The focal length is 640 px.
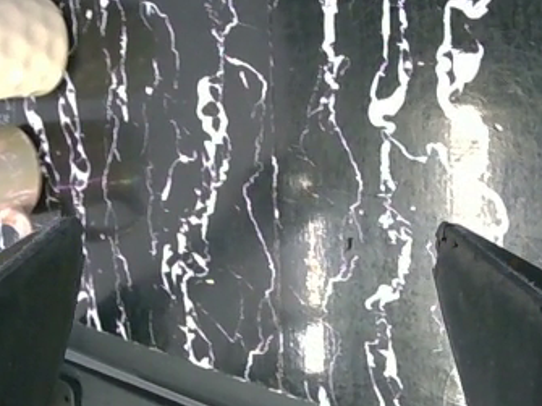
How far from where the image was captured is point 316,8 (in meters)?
0.35

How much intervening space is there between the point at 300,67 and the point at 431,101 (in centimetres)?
8.4

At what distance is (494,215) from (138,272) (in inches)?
11.07

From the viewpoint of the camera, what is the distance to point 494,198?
30.5 centimetres

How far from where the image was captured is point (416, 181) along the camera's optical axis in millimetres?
330

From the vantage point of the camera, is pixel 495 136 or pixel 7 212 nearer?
pixel 495 136

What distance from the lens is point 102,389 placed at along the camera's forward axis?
540mm

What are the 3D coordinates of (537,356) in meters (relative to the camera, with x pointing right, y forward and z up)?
(0.040, 0.096, -0.023)

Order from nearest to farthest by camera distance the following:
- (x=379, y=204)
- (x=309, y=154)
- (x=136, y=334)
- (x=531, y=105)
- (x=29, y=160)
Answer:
(x=531, y=105)
(x=379, y=204)
(x=309, y=154)
(x=136, y=334)
(x=29, y=160)

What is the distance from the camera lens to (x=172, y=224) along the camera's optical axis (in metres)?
0.46

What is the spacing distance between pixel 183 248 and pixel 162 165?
61mm

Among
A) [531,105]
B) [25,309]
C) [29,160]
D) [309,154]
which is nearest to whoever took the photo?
[25,309]

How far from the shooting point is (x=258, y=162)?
0.40 metres

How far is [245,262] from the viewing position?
416 millimetres

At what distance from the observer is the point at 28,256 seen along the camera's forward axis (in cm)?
11.8

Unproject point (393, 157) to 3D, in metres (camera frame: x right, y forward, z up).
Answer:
(0.065, 0.336, 0.024)

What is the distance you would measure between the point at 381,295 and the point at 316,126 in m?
0.10

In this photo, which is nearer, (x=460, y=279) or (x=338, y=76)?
(x=460, y=279)

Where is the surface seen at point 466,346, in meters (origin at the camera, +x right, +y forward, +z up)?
(0.039, 0.129, -0.029)

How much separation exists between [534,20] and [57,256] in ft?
0.78

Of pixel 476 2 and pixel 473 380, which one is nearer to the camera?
pixel 473 380

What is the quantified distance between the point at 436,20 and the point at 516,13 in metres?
0.04

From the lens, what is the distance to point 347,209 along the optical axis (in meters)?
0.36
